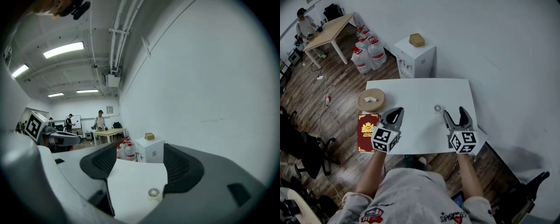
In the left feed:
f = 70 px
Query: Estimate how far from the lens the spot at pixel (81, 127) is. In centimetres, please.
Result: 383.4 centimetres.
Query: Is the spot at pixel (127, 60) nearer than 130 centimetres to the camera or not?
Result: No.
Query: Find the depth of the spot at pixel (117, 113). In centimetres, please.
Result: 477.9 centimetres.
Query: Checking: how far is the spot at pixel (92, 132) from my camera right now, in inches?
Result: 156.0 inches.
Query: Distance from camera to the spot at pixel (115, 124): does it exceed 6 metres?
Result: No.
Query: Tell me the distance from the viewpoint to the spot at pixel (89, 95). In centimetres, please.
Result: 420.1 centimetres.
